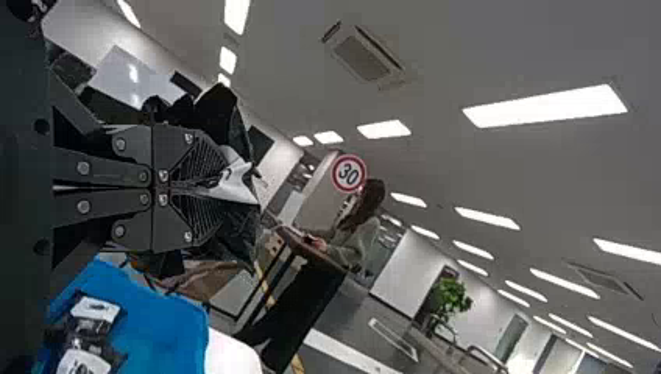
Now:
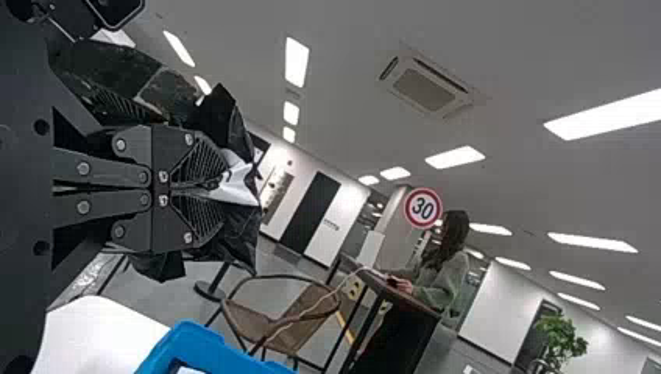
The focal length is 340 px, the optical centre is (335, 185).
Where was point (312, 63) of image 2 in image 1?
[253, 12]
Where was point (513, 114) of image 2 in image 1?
[439, 96]
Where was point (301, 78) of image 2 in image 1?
[241, 26]
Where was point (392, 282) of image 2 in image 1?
[307, 240]
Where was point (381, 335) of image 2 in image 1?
[292, 287]
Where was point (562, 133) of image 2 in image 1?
[476, 120]
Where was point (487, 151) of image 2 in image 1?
[413, 128]
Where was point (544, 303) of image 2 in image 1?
[446, 268]
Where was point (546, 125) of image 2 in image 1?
[464, 111]
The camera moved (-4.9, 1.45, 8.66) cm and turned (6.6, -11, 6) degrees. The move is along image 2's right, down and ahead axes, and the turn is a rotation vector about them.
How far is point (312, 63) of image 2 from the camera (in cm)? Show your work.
Same point in image 1: (253, 12)
Lens distortion: small
Corrected for the turn = (253, 12) rotated by (-6.6, 11, -6) degrees = (308, 68)
Parallax in y = 68 - 63 = 5 px, too small to triangulate
Depth ≈ 384.9 cm
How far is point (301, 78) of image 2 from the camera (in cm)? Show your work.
Same point in image 1: (241, 26)
Lens distortion: small
Corrected for the turn = (241, 26) rotated by (-6.6, 11, -6) degrees = (298, 83)
Parallax in y = 83 - 78 = 5 px, too small to triangulate
Depth ≈ 430.5 cm
